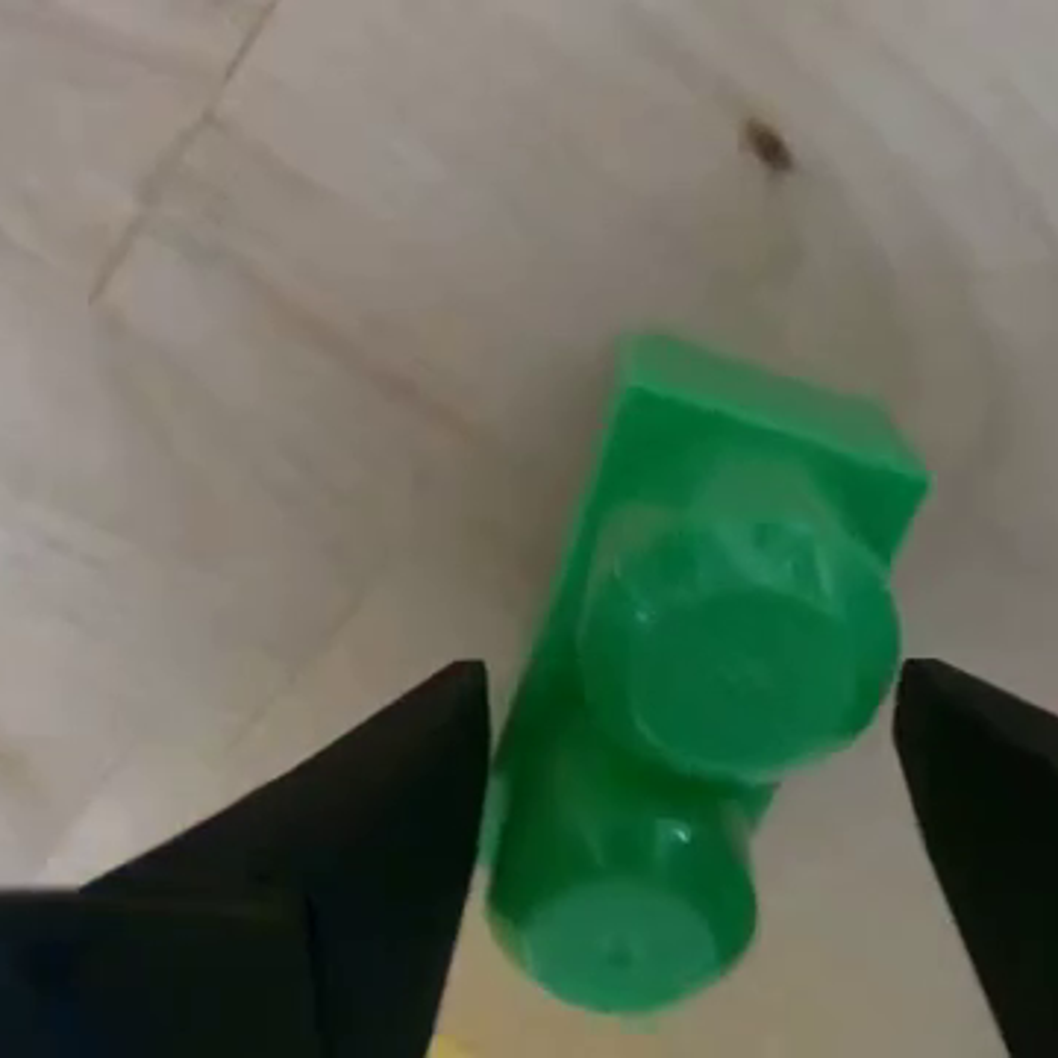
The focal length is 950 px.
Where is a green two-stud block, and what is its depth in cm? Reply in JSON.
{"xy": [700, 650], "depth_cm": 8.1}
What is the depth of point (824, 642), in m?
0.082
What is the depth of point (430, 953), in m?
0.082
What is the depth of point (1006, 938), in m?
0.082
